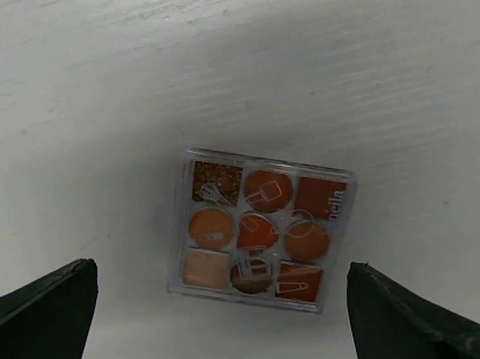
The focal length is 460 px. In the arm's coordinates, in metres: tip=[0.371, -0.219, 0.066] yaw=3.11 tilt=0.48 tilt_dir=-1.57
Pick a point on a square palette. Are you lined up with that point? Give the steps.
Square palette: pixel (261, 221)
Going straight down, the gripper lands at: (225, 219)
Error right in the picture ≈ 0.014 m
Error up in the picture ≈ -0.001 m
Picture right, in the arm's axes = (cos(yaw), sin(yaw)) = (cos(3.11), sin(3.11)) = (-1.000, 0.032)
Picture up, in the arm's axes = (-sin(yaw), cos(yaw)) = (-0.032, -1.000)
Move = error right · picture right + error up · picture up = 0.014 · (-1.000, 0.032) + (-0.001) · (-0.032, -1.000) = (-0.014, 0.001) m
Target = tip + move = (0.371, -0.219) + (-0.014, 0.001) = (0.357, -0.218) m
Length of the move = √((-0.014)² + 0.001²) = 0.014 m
Lined up (within 0.02 m)? 0.014 < 0.02, so yes
